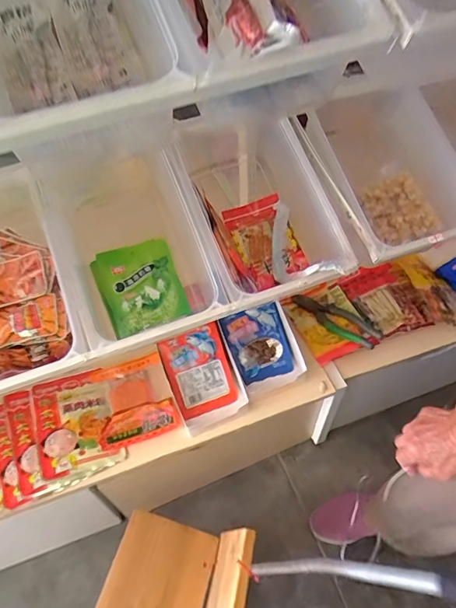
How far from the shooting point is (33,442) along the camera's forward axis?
2.563ft

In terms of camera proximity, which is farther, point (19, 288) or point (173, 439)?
point (173, 439)

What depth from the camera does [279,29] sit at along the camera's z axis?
0.428 metres

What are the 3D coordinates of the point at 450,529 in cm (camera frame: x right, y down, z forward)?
(32.3, 32.8, 64.6)

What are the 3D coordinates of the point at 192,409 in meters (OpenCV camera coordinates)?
(-0.066, 0.198, 0.834)

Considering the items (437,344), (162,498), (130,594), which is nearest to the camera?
(130,594)

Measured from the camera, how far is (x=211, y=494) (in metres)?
1.048

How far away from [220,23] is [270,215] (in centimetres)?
34.7

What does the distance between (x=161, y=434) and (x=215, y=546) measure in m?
0.235

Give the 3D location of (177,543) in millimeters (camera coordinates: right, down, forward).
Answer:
(-91, 435, 807)

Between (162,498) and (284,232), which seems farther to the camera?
(162,498)

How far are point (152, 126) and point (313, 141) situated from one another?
11.01 inches

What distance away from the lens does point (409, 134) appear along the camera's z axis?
0.816m

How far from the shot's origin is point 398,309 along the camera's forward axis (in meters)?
0.918

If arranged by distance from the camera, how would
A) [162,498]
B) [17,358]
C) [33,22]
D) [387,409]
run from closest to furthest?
[33,22] < [17,358] < [162,498] < [387,409]

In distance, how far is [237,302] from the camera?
0.616 m

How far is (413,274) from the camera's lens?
97.7cm

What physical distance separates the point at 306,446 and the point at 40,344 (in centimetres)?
73.5

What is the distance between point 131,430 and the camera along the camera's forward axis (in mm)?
811

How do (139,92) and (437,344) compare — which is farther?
(437,344)

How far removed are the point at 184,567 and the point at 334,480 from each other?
419 mm

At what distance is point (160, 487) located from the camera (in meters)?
0.980

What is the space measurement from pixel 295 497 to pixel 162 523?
0.352 metres
